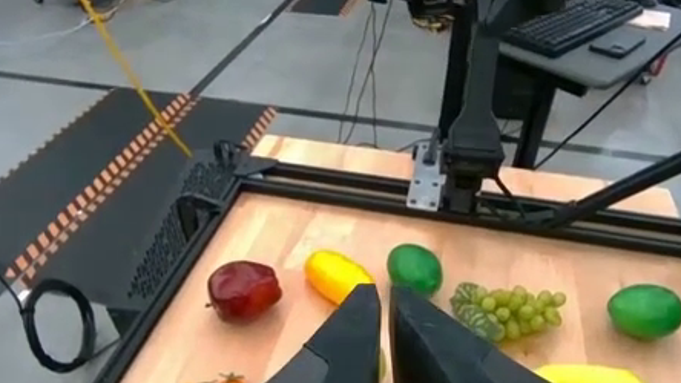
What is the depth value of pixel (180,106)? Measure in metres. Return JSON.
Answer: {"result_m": 2.9}
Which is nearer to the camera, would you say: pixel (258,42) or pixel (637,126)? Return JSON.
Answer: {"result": "pixel (637,126)"}
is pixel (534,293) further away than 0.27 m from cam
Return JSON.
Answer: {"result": true}
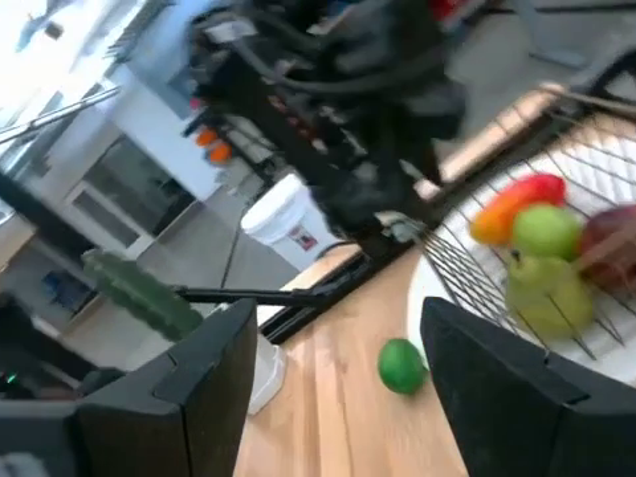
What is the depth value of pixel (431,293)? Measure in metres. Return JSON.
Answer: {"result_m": 0.6}
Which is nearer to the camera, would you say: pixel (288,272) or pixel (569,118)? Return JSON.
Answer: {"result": "pixel (569,118)"}
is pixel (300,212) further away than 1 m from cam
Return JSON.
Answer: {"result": true}
